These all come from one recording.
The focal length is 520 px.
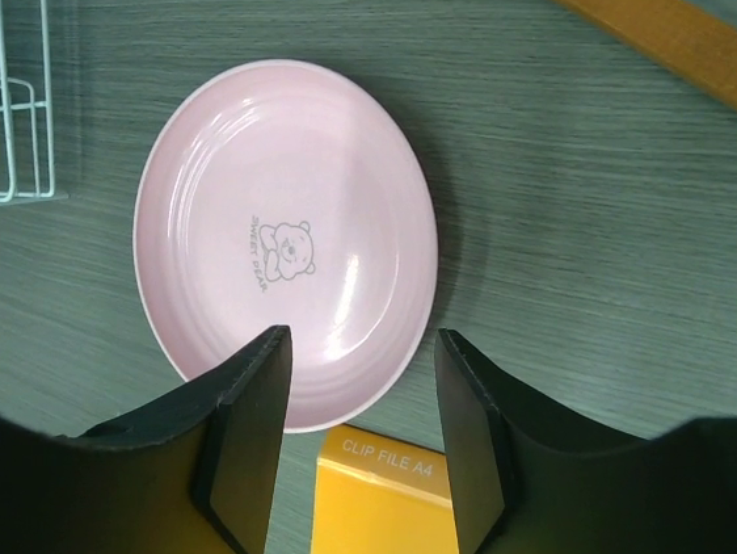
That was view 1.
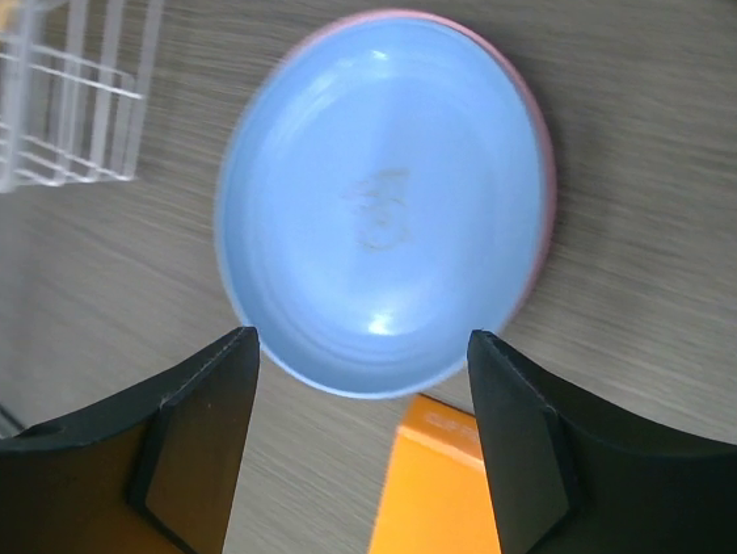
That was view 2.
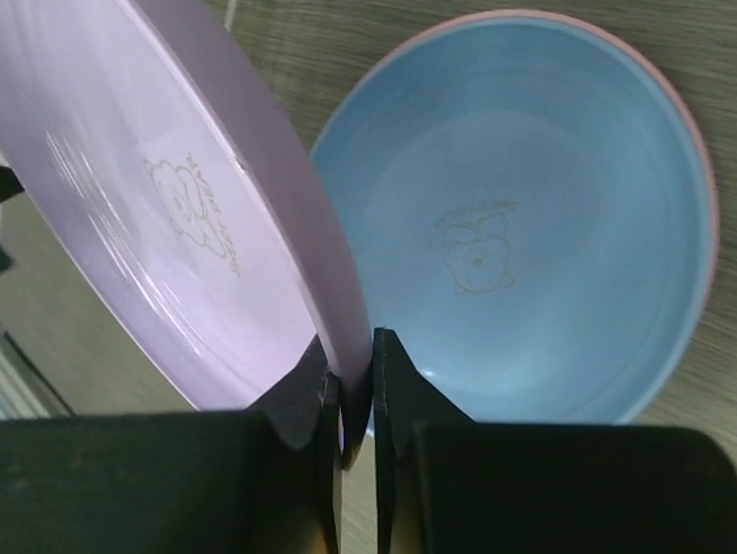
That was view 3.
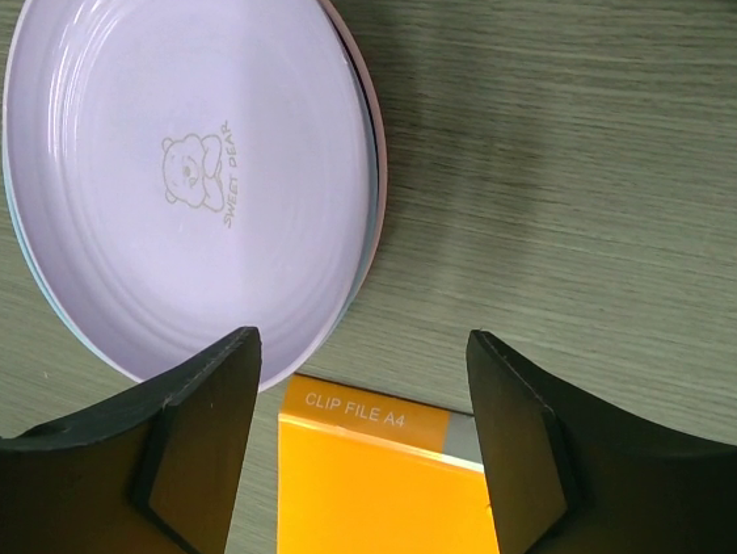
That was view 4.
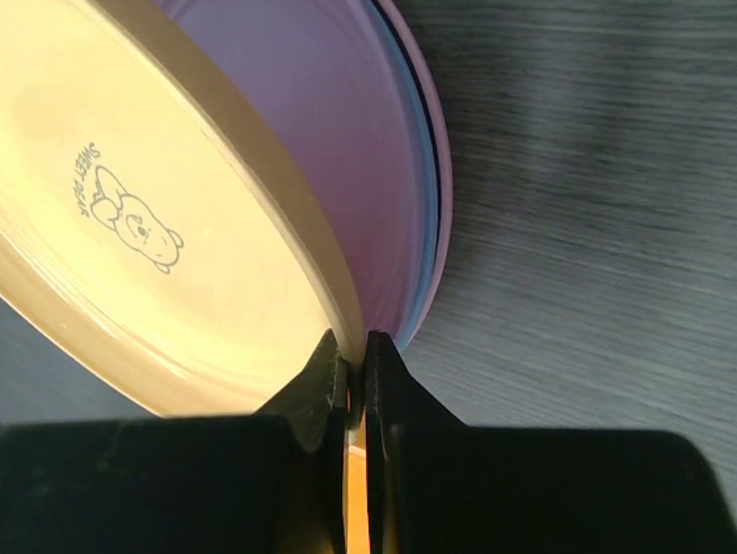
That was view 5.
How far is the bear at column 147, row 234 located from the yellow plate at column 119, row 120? 1.8 inches
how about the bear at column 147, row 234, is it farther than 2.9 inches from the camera Yes
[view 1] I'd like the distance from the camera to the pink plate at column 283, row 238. 11.6 inches
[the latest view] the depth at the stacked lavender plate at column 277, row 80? 7.9 inches
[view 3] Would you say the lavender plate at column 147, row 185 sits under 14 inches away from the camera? Yes
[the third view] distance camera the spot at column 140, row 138 6.6 inches
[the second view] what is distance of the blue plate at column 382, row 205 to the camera 11.3 inches
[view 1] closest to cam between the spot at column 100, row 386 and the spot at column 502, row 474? The spot at column 502, row 474
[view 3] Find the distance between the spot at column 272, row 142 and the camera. 3.5 inches
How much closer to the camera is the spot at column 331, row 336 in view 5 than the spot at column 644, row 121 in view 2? 4.2 inches
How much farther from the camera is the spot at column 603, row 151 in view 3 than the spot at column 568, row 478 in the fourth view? 5.3 inches
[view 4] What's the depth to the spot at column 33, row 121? 9.7 inches
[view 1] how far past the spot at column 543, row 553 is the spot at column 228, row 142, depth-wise 9.2 inches
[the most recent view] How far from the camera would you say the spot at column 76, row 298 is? 8.6 inches
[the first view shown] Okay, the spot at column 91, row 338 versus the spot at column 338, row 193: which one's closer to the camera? The spot at column 338, row 193
